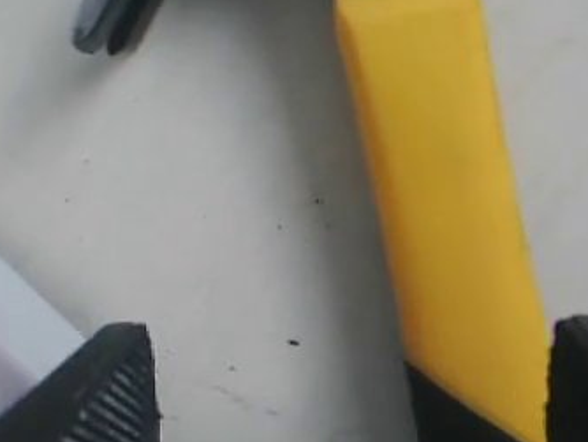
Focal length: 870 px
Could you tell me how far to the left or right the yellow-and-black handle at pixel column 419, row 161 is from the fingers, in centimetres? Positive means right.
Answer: +1.1
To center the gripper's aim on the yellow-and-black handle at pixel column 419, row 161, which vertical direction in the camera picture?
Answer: up
